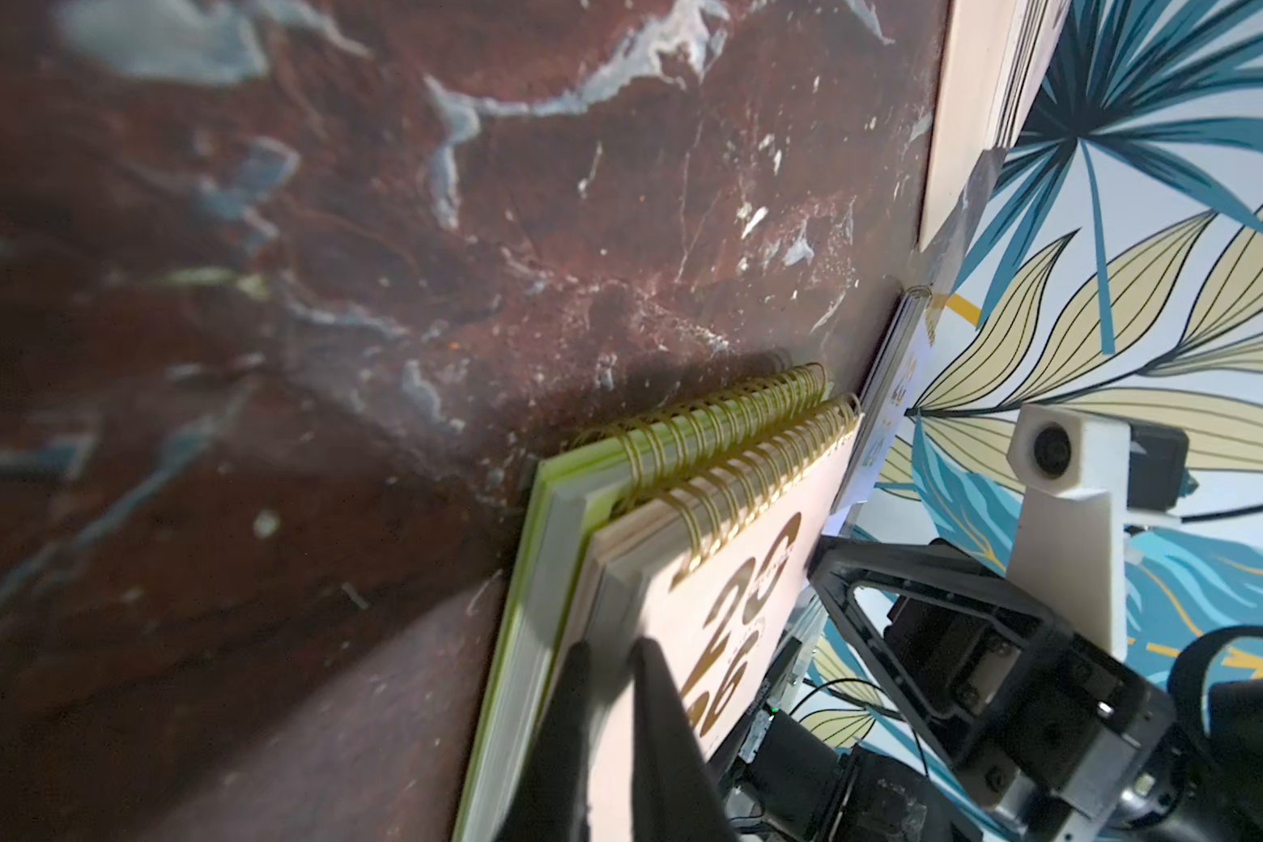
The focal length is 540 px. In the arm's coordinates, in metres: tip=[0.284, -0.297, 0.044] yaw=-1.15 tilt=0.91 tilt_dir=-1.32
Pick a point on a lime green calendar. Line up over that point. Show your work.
Lime green calendar: pixel (527, 627)
Where the gripper would land: (557, 613)
Error right in the image ≈ -0.005 m
Error up in the image ≈ -0.001 m
Image right, in the arm's axes = (cos(yaw), sin(yaw)) = (cos(-1.15), sin(-1.15)) = (0.408, -0.913)
Image up, in the arm's axes = (-sin(yaw), cos(yaw)) = (0.913, 0.408)
Move = error right × image right + error up × image up = -0.005 × (0.408, -0.913) + (-0.001) × (0.913, 0.408) = (-0.003, 0.004) m
Target = tip + move = (0.284, -0.297) + (-0.003, 0.004) = (0.281, -0.293) m
Distance to move = √((-0.003)² + 0.004²) = 0.005 m
Lined up before the move (within 0.02 m)? 0.005 < 0.02, so yes
